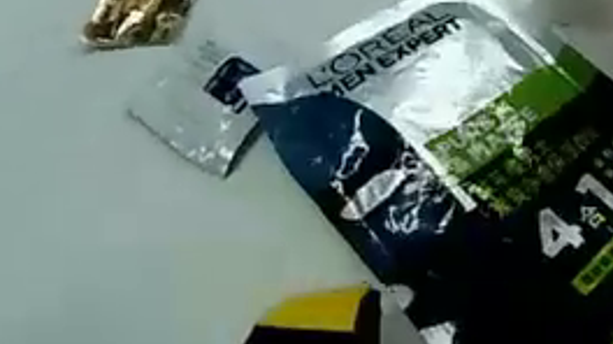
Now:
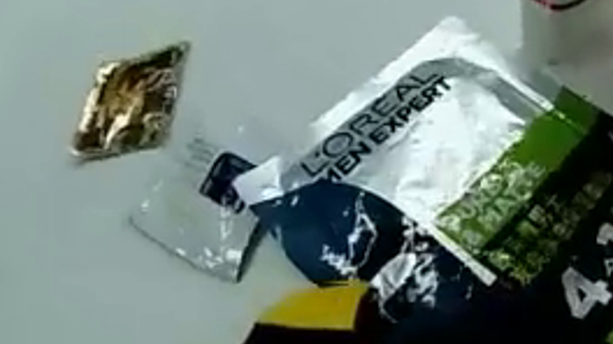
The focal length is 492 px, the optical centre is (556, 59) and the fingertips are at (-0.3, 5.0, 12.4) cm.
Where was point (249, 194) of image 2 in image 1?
[253, 95]
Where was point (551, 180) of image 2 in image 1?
[542, 126]
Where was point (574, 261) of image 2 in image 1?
[552, 202]
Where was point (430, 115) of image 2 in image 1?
[438, 49]
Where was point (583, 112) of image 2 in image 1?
[582, 70]
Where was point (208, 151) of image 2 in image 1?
[218, 54]
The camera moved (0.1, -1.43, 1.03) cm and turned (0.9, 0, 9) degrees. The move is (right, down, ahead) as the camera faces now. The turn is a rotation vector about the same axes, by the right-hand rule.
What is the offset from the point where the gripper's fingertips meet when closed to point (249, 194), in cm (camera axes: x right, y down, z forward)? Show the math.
In image 1: (253, 95)
Lens distortion: too large to triangulate
Depth ≈ 15.0 cm
Right of the camera ≈ -11.3 cm
Down from the camera ≈ 5.0 cm
Offset = (right, down, depth) - fingertips = (-11.3, 5.0, 15.0) - (-0.3, 5.0, 12.4) = (-11.0, 0.0, 2.6) cm
Between the fingers? no
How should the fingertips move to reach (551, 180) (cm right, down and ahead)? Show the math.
In image 1: (542, 126)
Lens distortion: small
With the camera's turn undone = (542, 126) rotated by (-0.9, 0, -9) degrees = (553, 135)
Parallax in y = 135 - 180 = -45 px
Pixels from centre = 135 - 59 = 76 px
Depth = (focal length · move down - pixels from centre · move ahead) / parallax = (492 · (-1.43) - 76 · 1.03) / (-45) = (-703.56 - 78.28) / (-45) = -781.84 / (-45) = 17.4 cm
Right of the camera = (x - centre x) · depth / focal length = (551 - 556) · 17.4 / 492 = -0.2 cm
Down from the camera = (y - centre y) · depth / focal length = (180 - 59) · 17.4 / 492 = 4.3 cm
Offset = (right, down, depth) - fingertips = (-0.2, 4.3, 17.4) - (-0.3, 5.0, 12.4) = (0.1, -0.7, 5.0) cm
Between the fingers? no
